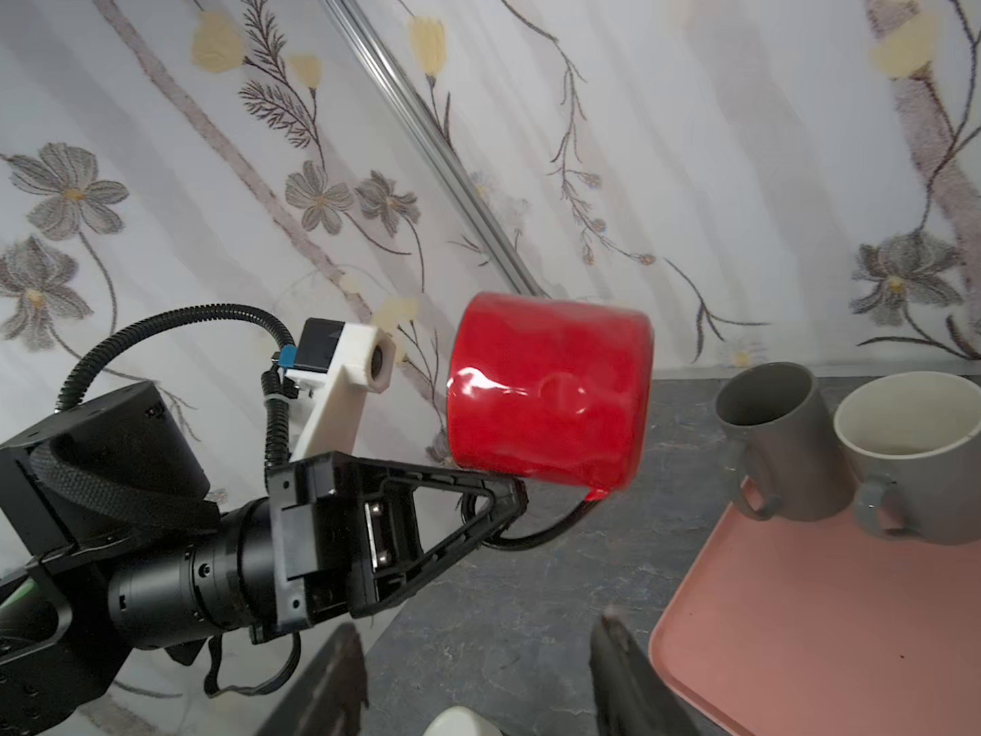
With the origin at the red mug at [548, 380] and x increasing to the right in the image, is the light grey mug at [915, 431]'s x coordinate positive or negative? positive
To reach the pink tray at [906, 669] from the image centre, should the gripper move away from or towards the image's left edge? away from
With left and right reversed by mistake, which of the red mug at [548, 380] or the light grey mug at [915, 431] would be picked as 'the one on the right'? the red mug
Would the light grey mug at [915, 431] need a longer hook than the red mug at [548, 380] to pull it in to the camera? yes
